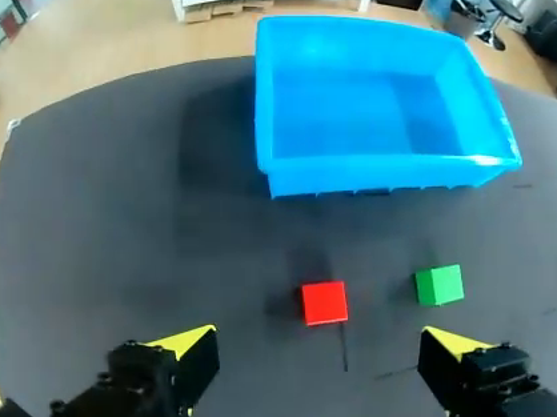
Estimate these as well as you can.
If the robot picked up the red cube at pixel (324, 303) and carried it over to the empty box at pixel (372, 104), would it move up or down in the image?
up
State whether the green cube at pixel (439, 284) lies to the right or left of the red cube at pixel (324, 303) as seen in the image.
right
Fingers open to 20 mm. Is the red cube at pixel (324, 303) narrow enough for them? (Y/N)
N
Down or up in the picture: which way must the green cube at pixel (439, 284) go to end up at the empty box at pixel (372, 104)?
up
